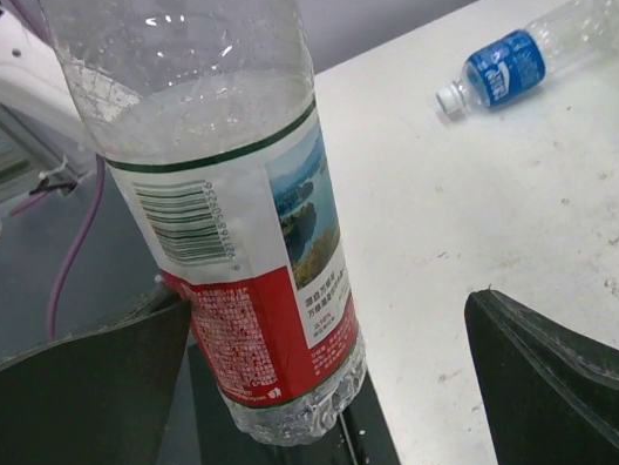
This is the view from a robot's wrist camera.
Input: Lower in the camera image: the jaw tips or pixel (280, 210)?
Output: The jaw tips.
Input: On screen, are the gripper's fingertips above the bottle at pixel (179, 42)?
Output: No.
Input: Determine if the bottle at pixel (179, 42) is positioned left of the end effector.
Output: Yes
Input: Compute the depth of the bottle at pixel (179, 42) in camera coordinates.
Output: Around 10.7 centimetres.
